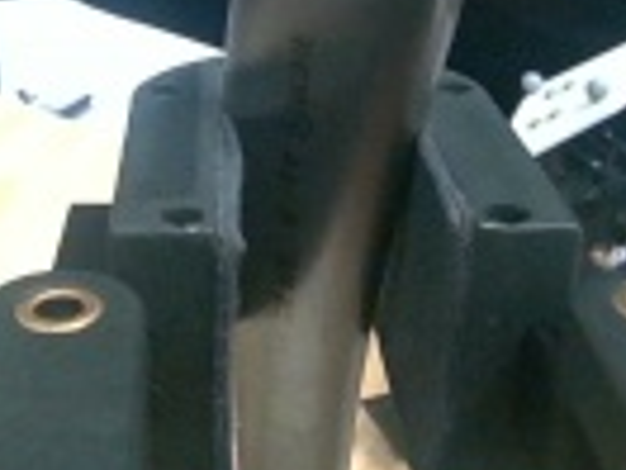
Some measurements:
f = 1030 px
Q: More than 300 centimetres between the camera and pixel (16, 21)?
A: no
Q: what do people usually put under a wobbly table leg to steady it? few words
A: A folded piece of paper or cardboard
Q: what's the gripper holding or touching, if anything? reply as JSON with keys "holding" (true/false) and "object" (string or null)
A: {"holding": true, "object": "shiny metal bar or handle"}
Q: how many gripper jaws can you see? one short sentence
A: Two gripper jaws are visible.
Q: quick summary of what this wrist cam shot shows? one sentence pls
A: A blurry close-up of a dark gripper with a shiny metal bar or handle between its jaws, against a bright surface and some dark background clutter.
